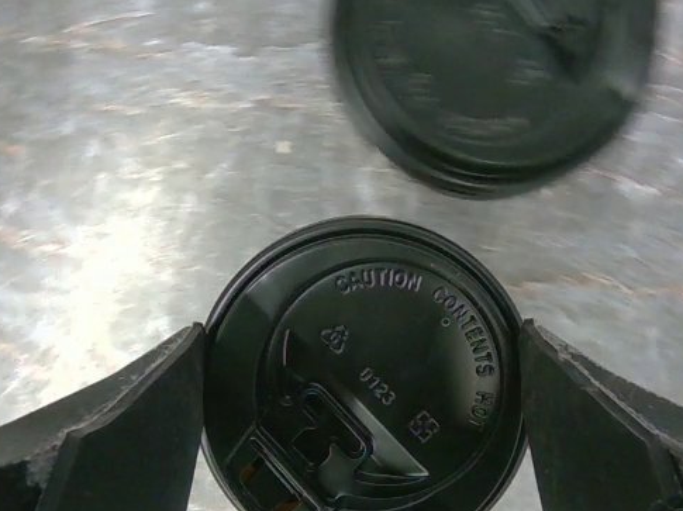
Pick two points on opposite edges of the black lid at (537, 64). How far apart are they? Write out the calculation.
True size ≈ 7.8 cm
Edge pixels: (334, 64), (648, 64)
Size in the image = 648 - 334 = 314 px
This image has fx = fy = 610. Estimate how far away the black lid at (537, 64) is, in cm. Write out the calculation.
Depth = focal length · true size / size in the image = 610 · 7.8 / 314 = 15.2 cm
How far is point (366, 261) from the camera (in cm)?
15.0
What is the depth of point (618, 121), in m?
0.156
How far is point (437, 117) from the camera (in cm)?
15.2
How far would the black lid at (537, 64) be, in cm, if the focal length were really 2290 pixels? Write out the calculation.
Depth = focal length · true size / size in the image = 2290 · 7.8 / 314 = 56.9 cm
